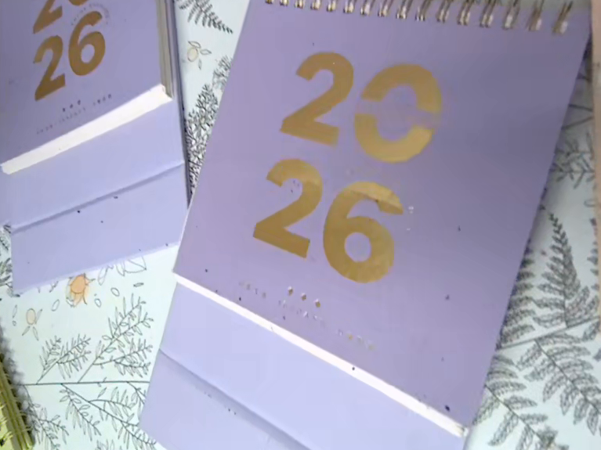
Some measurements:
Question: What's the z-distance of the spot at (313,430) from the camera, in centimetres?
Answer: Its depth is about 22.5 cm.

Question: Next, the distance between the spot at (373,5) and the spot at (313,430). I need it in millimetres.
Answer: The distance is about 173 mm.

